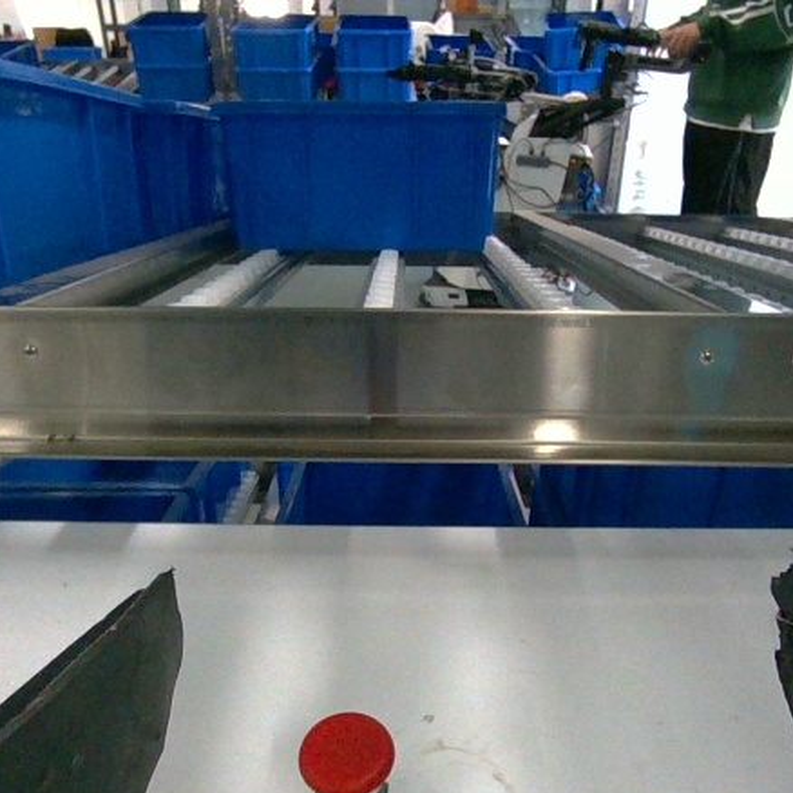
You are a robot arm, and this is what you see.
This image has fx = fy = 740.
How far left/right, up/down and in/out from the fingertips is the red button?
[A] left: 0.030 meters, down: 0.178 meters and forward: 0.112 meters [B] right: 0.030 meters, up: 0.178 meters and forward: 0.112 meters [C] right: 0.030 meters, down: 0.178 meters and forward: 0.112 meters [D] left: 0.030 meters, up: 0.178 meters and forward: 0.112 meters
A
